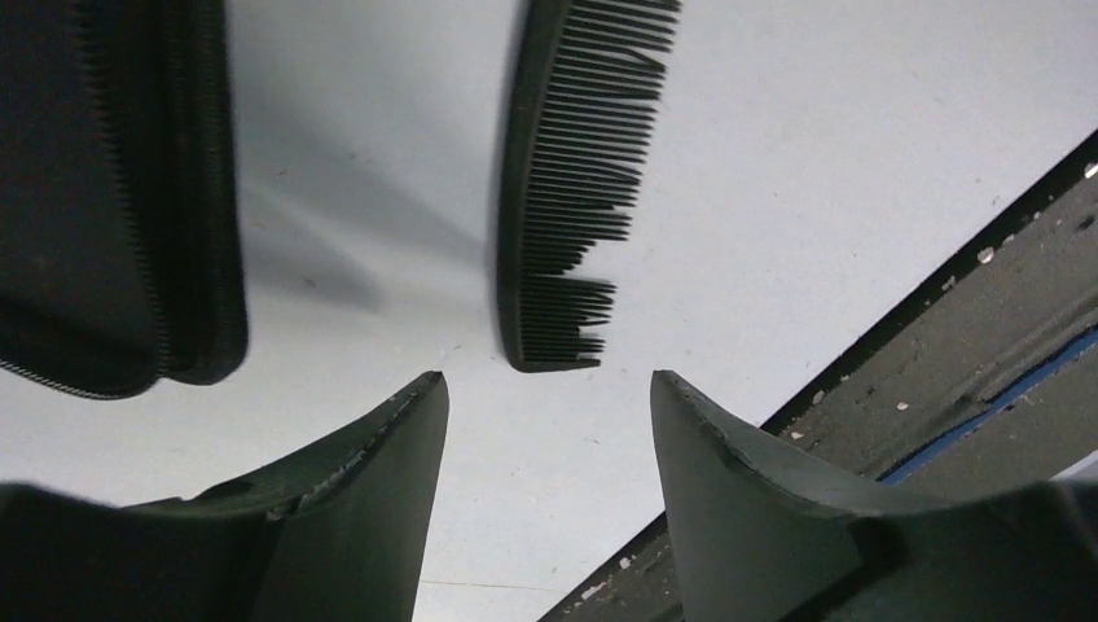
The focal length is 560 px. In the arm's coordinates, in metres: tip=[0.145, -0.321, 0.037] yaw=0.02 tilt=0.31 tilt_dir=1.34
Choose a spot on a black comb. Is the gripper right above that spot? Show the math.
Black comb: pixel (588, 71)
Where the gripper would land: (540, 327)
Error right in the picture ≈ 0.012 m
Error up in the picture ≈ 0.073 m
Picture right, in the arm's axes = (cos(yaw), sin(yaw)) = (cos(0.02), sin(0.02)) = (1.000, 0.020)
Picture up, in the arm's axes = (-sin(yaw), cos(yaw)) = (-0.020, 1.000)
Move = error right * picture right + error up * picture up = 0.012 * (1.000, 0.020) + 0.073 * (-0.020, 1.000) = (0.011, 0.073) m
New position = tip + move = (0.145, -0.321) + (0.011, 0.073) = (0.156, -0.248) m
Distance to move = sqrt(0.011^2 + 0.073^2) = 0.074 m
Lined up (within 0.02 m)? 0.074 >= 0.02, so no
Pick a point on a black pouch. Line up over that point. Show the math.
Black pouch: pixel (123, 314)
Where the gripper would land: (540, 327)
Error right in the picture ≈ -0.092 m
Error up in the picture ≈ 0.032 m
Picture right, in the arm's axes = (cos(yaw), sin(yaw)) = (cos(0.02), sin(0.02)) = (1.000, 0.020)
Picture up, in the arm's axes = (-sin(yaw), cos(yaw)) = (-0.020, 1.000)
Move = error right * picture right + error up * picture up = -0.092 * (1.000, 0.020) + 0.032 * (-0.020, 1.000) = (-0.093, 0.030) m
New position = tip + move = (0.145, -0.321) + (-0.093, 0.030) = (0.052, -0.291) m
Distance to move = sqrt((-0.093)^2 + 0.030^2) = 0.098 m
Already lined up (within 0.02 m)? 0.098 >= 0.02, so no
